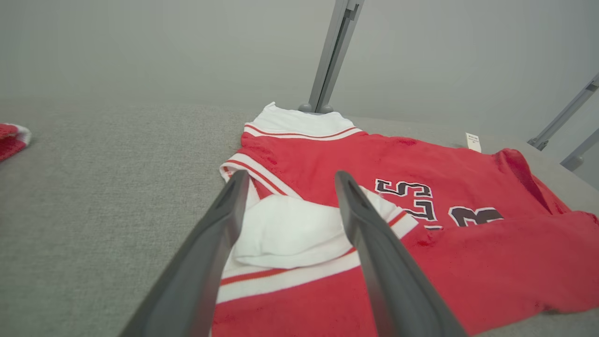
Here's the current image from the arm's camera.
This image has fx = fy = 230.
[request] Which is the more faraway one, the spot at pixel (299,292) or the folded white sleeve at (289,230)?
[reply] folded white sleeve at (289,230)
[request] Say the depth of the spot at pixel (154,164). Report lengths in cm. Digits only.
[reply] 21
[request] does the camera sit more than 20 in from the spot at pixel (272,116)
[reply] No
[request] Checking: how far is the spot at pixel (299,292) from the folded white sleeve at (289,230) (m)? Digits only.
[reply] 0.04
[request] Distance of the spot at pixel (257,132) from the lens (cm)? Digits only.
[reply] 26
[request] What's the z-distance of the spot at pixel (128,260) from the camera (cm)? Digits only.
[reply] 14
